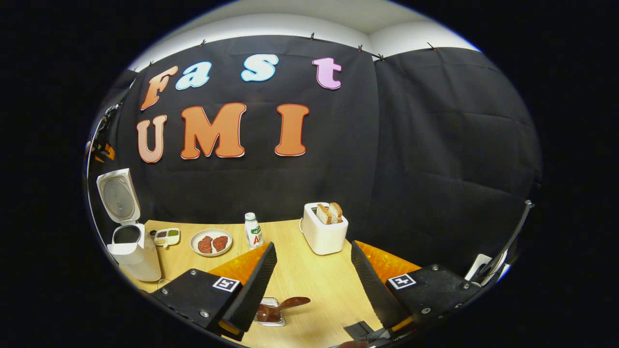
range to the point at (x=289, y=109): 69.6 cm
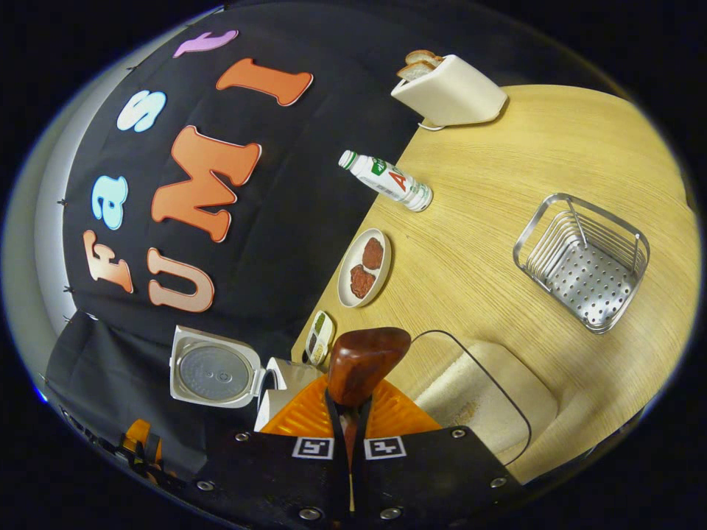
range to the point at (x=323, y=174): 67.2 cm
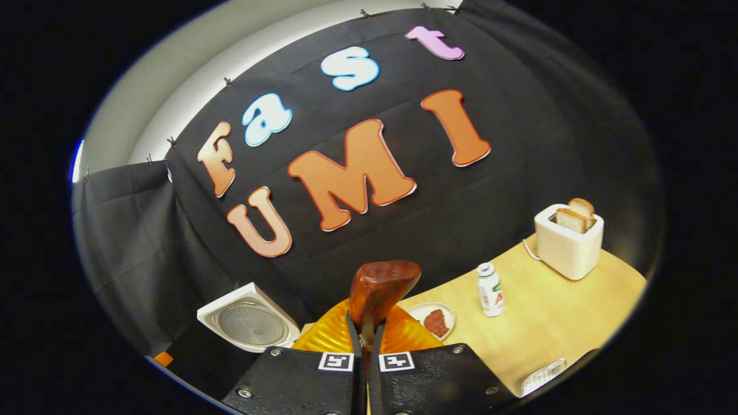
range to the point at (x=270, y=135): 65.2 cm
